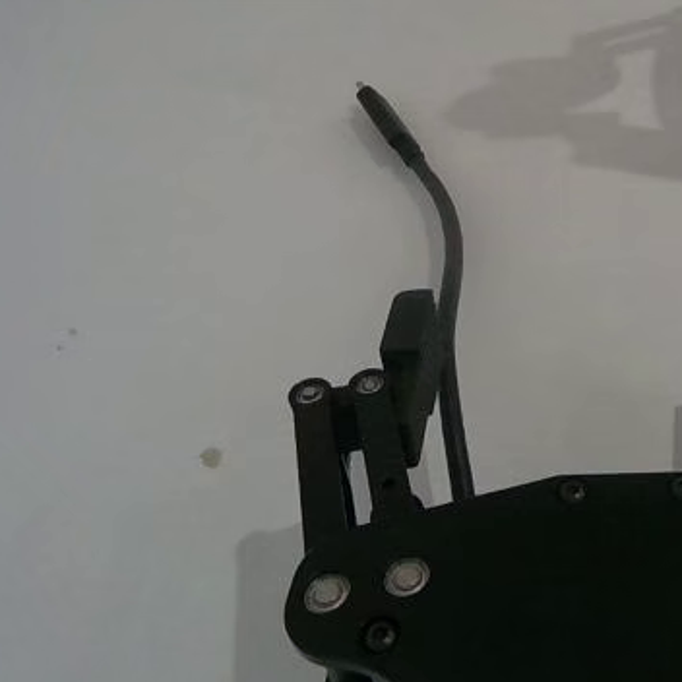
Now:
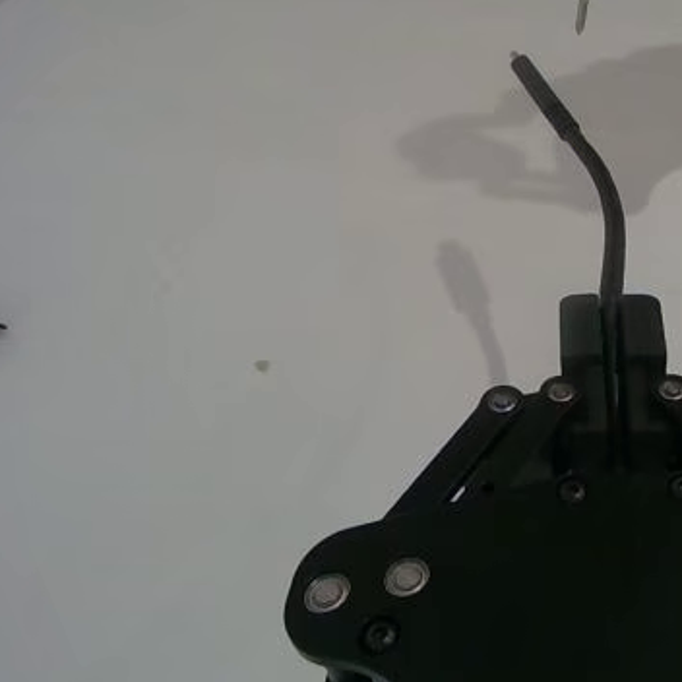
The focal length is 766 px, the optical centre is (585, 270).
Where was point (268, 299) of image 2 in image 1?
[237, 335]
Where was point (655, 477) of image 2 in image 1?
on the gripper
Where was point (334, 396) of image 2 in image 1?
hidden
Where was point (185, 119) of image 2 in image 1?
[126, 82]
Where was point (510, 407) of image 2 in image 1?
on the gripper
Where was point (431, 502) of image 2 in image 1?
on the gripper
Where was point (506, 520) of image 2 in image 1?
on the gripper
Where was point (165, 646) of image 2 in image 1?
out of view
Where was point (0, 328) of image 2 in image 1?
out of view
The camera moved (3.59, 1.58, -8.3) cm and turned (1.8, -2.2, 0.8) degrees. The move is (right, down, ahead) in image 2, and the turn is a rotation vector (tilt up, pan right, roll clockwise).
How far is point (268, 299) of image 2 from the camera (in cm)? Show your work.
Match in image 1: (237, 335)
Lens distortion: small
With the camera's turn undone = (237, 335) rotated by (-1.8, 2.2, -0.8) degrees = (272, 363)
Shift in y = 363 - 299 = 64 px
Pixels from centre = 363 - 270 = 93 px
Depth = (focal length * move down - pixels from centre * move ahead) / shift = (766 * 1.58 - 93 * (-8.3)) / 64 = (1210.28 - (-771.9)) / 64 = 1982.18 / 64 = 31.0 cm
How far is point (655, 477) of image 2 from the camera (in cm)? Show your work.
Match in image 1: it moves with the camera, so can't triangulate
Depth: about 11.7 cm
